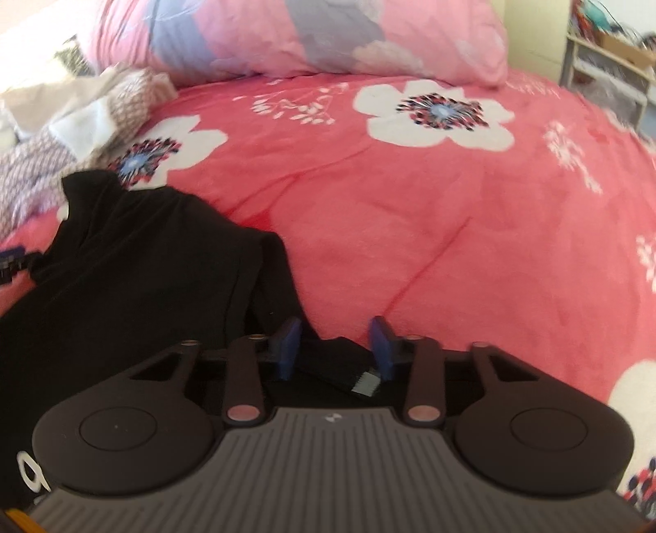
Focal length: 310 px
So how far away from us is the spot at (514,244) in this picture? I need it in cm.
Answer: 19.5 cm
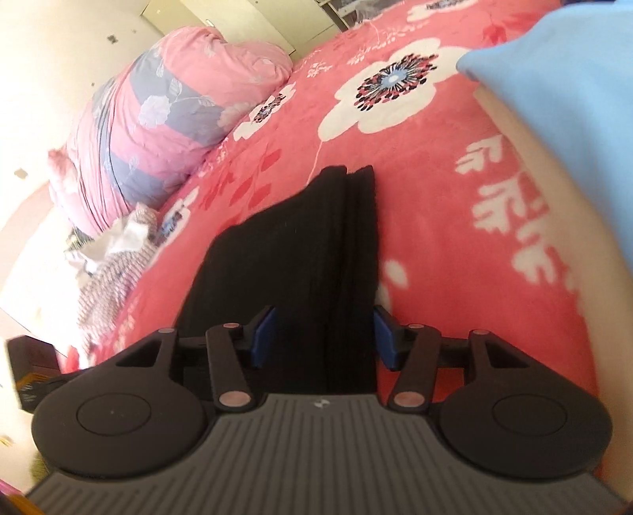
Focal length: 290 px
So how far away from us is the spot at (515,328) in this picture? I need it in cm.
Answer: 9.8 cm
